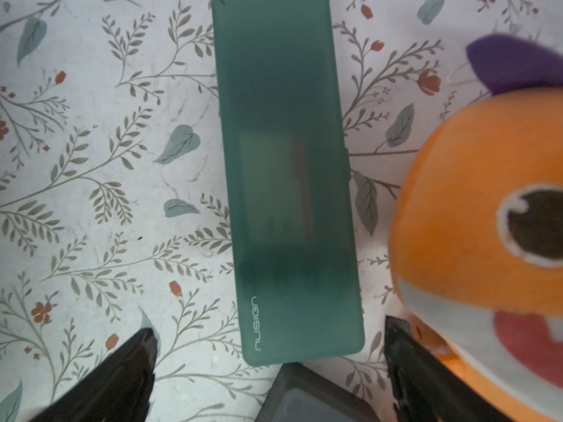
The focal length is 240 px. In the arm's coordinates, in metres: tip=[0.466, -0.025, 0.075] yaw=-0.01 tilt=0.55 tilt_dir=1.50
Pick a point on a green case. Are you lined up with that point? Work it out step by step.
Green case: at (300, 317)
Where the gripper would land: (269, 311)
Offset right in the image ≈ 0.018 m
Offset up in the image ≈ -0.003 m
Image right, in the arm's axes = (cos(yaw), sin(yaw)) = (cos(-0.01), sin(-0.01)) = (1.000, -0.010)
Image up, in the arm's axes = (-sin(yaw), cos(yaw)) = (0.010, 1.000)
Move = offset right × image right + offset up × image up = 0.018 × (1.000, -0.010) + (-0.003) × (0.010, 1.000) = (0.018, -0.003) m
Target = tip + move = (0.466, -0.025) + (0.018, -0.003) = (0.484, -0.028) m
Length of the move = √(0.018² + (-0.003)²) = 0.018 m
Lined up (within 0.02 m)? 0.018 < 0.02, so yes
